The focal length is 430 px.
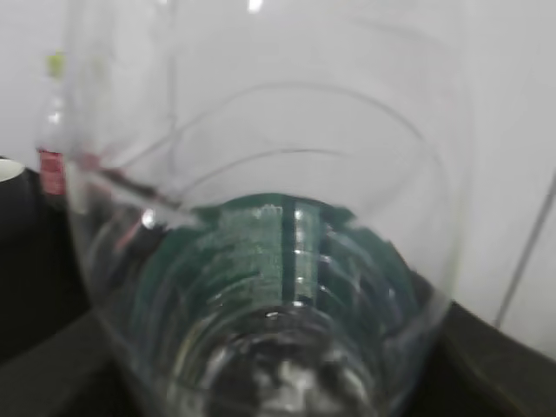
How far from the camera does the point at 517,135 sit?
35.5 cm

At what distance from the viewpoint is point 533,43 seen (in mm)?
322

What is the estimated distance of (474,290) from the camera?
16.19 inches

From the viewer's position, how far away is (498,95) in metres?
0.350

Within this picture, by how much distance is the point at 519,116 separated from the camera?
348mm

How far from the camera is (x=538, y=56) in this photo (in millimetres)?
325

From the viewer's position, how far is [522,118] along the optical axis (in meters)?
0.348

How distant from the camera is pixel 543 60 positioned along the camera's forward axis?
1.063ft
